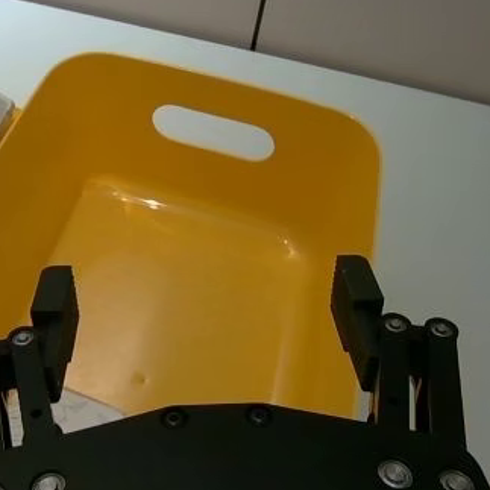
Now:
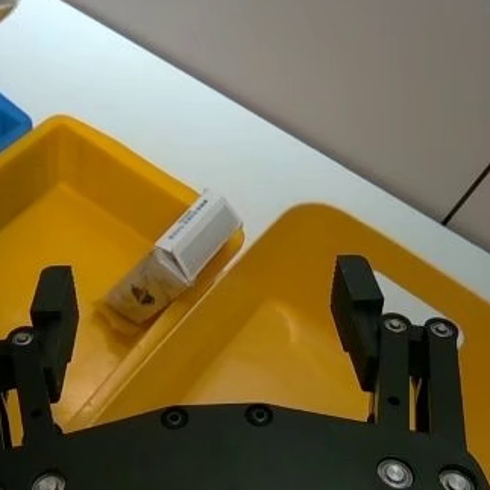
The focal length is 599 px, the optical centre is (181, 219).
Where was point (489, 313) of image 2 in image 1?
[279, 102]
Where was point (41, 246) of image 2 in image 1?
out of view
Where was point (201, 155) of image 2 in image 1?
out of view
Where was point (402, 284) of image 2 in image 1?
[195, 107]
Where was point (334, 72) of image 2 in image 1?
out of view
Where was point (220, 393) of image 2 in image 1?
hidden
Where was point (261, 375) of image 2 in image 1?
[104, 253]
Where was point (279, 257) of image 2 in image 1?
[71, 126]
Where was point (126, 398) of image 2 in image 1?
out of view
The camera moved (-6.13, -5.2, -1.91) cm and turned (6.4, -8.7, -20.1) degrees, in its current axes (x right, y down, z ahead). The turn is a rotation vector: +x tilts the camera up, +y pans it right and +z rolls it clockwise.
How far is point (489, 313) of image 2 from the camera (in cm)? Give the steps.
Match in image 1: (279, 102)
Lens distortion: small
Corrected for the turn = (279, 102) rotated by (-6.4, 8.7, 20.1) degrees = (396, 224)
Disparity in x = 396 - 489 = -93 px
Pixels from centre = 396 - 181 = 215 px
Depth = (focal length * move right - pixels from centre * move ahead) / disparity = (599 * (-6.13) - 215 * (-1.91)) / (-93) = (-3671.87 - (-410.65)) / (-93) = -3261.22 / (-93) = 35.1 cm
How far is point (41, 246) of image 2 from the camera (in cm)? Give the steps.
Match in image 1: out of view, so can't triangulate
Depth ~ 46.5 cm
